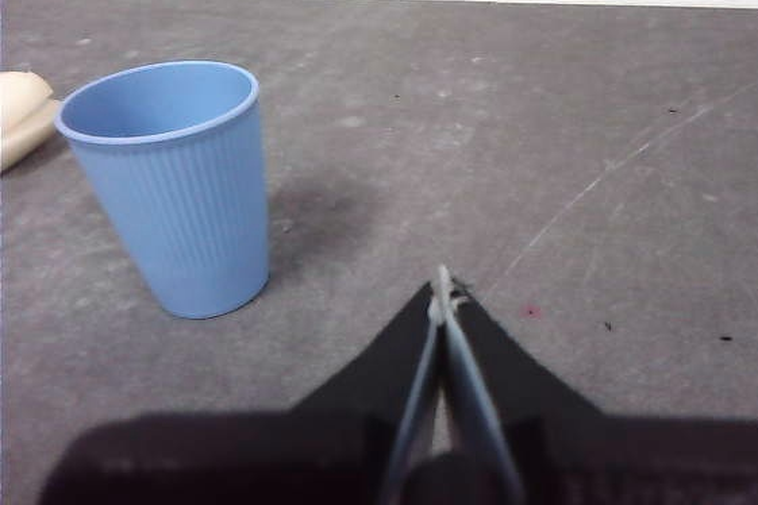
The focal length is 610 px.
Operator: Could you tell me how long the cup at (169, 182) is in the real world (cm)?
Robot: 12.8 cm
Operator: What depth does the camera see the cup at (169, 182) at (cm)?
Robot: 25.0 cm
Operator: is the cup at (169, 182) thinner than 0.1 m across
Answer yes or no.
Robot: Yes
